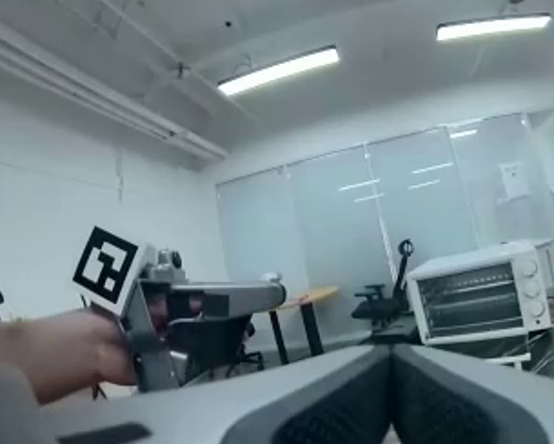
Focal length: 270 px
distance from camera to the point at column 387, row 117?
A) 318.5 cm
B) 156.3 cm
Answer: A
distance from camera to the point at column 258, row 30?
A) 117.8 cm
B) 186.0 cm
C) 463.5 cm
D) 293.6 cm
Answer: D
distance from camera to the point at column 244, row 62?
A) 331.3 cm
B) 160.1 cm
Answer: A
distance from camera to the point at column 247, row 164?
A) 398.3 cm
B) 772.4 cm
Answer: A
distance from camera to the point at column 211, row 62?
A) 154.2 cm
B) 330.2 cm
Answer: B
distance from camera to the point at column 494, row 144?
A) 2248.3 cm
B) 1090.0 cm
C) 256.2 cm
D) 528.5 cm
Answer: C
